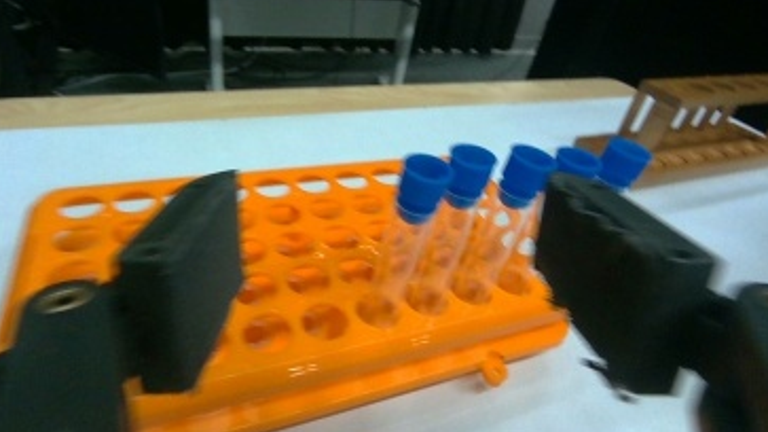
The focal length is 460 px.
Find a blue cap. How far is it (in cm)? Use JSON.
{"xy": [426, 176], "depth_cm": 15.4}
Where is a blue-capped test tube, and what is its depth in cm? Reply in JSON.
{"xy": [529, 170], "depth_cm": 15.7}
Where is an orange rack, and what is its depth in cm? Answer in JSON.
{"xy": [305, 363], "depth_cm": 16.3}
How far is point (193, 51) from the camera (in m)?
2.109
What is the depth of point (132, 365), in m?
0.070
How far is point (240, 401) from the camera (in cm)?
16.0
